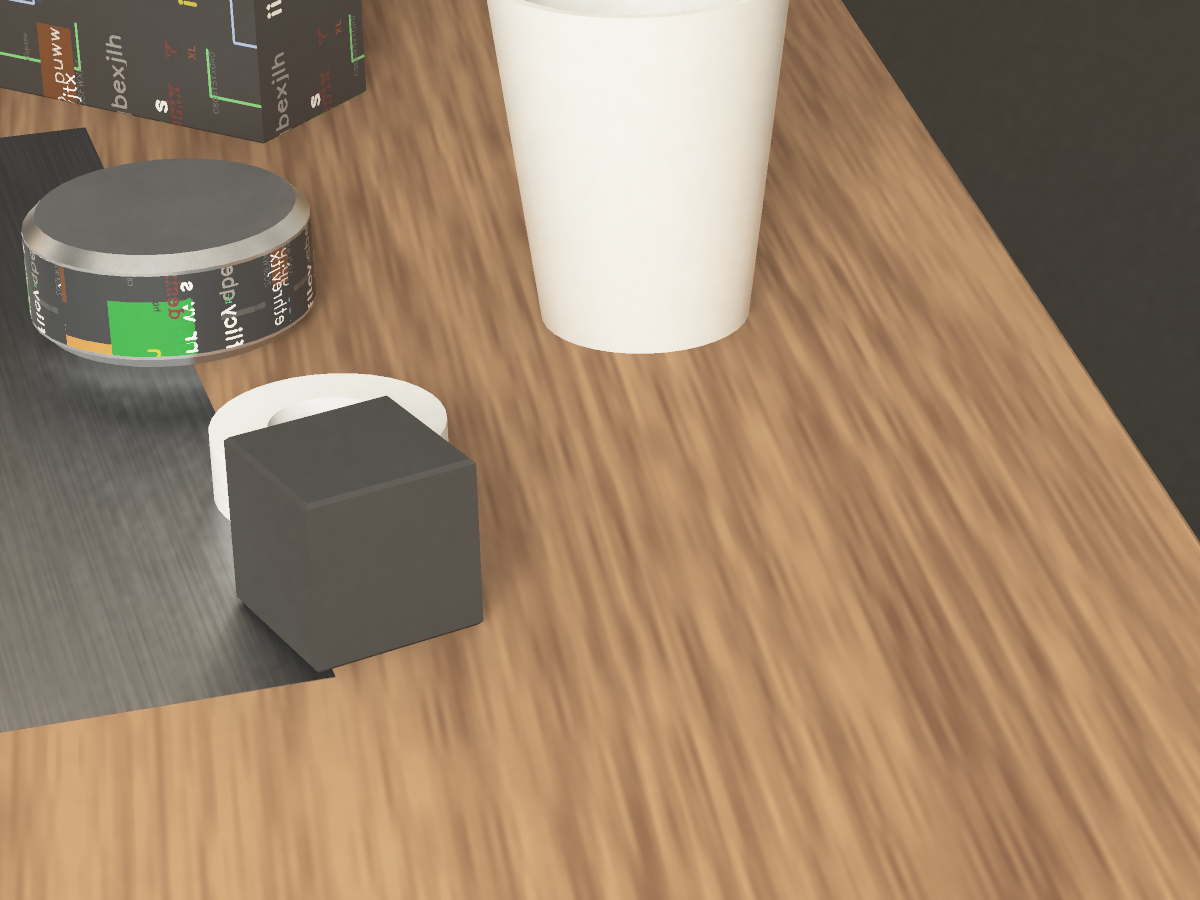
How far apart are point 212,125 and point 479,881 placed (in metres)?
0.48

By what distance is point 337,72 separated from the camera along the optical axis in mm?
1168

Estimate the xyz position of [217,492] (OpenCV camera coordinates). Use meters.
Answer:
(-0.101, 0.011, 0.891)

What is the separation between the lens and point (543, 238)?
97.5cm

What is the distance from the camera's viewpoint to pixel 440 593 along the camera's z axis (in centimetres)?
82.2

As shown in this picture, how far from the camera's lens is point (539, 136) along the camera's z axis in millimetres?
953

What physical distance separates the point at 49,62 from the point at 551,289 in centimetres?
28.0

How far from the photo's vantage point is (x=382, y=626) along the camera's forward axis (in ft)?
2.68

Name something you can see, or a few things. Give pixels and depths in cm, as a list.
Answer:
- cube (354, 532): 80.3 cm

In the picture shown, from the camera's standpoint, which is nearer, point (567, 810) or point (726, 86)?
point (567, 810)

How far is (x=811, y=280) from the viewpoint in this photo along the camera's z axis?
3.357 ft

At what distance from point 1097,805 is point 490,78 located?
51.3cm

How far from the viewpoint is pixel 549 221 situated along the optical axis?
0.97 m

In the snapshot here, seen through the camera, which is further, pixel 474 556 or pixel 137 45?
pixel 137 45

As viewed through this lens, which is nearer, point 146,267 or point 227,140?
point 146,267

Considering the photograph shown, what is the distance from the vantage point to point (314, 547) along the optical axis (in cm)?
79.8

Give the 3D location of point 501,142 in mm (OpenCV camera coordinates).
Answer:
(-33, -103, 1137)

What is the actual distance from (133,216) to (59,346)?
44 millimetres
